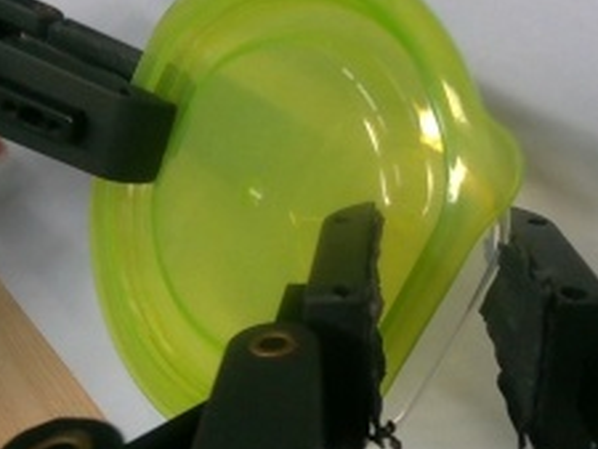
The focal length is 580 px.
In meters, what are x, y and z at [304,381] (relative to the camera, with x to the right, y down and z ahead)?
(0.001, 0.017, 0.064)

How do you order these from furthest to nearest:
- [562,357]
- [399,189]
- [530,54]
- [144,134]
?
[530,54] > [144,134] > [399,189] > [562,357]

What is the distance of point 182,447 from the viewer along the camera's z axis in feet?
0.214

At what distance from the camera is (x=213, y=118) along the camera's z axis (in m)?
0.140

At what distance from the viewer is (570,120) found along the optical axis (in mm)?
167

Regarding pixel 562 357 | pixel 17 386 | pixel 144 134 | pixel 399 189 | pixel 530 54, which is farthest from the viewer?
pixel 17 386

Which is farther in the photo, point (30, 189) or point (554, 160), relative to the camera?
point (30, 189)

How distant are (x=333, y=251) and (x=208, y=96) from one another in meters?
0.069

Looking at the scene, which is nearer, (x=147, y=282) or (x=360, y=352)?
(x=360, y=352)

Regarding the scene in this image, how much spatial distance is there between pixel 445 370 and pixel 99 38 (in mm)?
133

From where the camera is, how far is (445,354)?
15.7 centimetres

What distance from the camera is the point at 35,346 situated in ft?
0.816

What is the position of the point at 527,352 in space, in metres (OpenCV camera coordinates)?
(0.032, 0.018, 0.077)

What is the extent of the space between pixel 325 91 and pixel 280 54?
14mm

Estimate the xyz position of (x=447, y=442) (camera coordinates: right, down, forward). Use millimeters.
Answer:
(39, 58, 148)

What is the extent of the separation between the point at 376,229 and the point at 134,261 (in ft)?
0.282

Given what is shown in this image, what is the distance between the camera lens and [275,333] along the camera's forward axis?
0.073m

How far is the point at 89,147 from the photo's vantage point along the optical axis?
145mm

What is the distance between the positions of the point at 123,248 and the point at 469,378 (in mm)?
100

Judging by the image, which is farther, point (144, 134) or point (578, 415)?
point (144, 134)

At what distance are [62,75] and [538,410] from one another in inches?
4.88

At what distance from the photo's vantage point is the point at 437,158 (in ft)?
0.339

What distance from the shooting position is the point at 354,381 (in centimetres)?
7.4
